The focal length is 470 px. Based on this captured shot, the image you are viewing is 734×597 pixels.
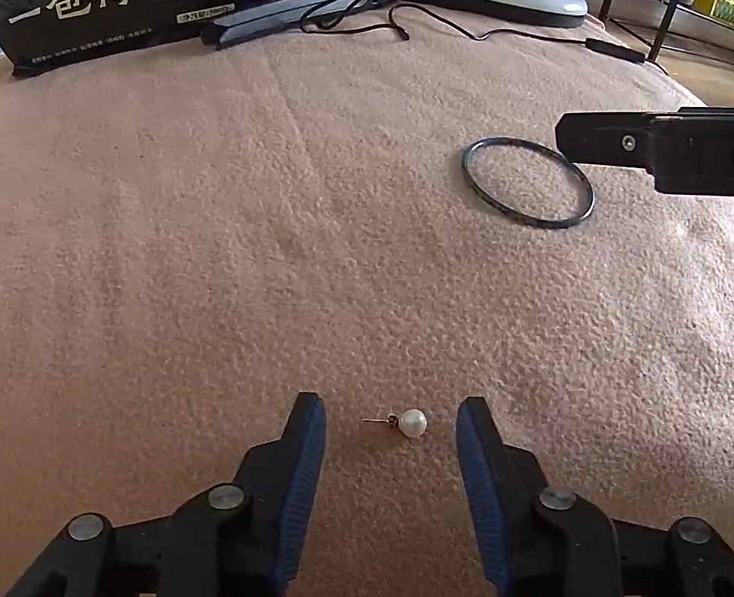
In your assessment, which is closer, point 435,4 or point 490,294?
point 490,294

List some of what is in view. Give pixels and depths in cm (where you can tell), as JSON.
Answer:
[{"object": "small pearl stud earring", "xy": [409, 422], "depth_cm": 13.5}, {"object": "thin blue bangle", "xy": [528, 182]}, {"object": "pink blanket", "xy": [231, 234], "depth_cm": 18.4}]

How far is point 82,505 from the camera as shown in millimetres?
111

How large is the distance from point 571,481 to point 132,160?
0.24 m

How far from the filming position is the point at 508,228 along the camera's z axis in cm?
19.7

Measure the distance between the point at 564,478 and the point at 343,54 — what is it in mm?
297

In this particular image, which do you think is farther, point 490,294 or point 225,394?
point 490,294

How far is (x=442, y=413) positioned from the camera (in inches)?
5.62

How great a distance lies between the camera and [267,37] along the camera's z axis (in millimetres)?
316

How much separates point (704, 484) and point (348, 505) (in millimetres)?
126

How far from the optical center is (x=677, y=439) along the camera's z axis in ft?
0.45

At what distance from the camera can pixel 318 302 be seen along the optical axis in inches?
6.49

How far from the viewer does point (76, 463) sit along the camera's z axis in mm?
119

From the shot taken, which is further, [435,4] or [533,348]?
[435,4]

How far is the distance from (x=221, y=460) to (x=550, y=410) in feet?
0.34

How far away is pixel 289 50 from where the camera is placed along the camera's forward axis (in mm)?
301

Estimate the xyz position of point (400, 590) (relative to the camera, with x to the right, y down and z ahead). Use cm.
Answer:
(0.8, 7.8, 10.8)

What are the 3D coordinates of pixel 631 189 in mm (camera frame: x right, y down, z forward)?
(147, -61, 229)
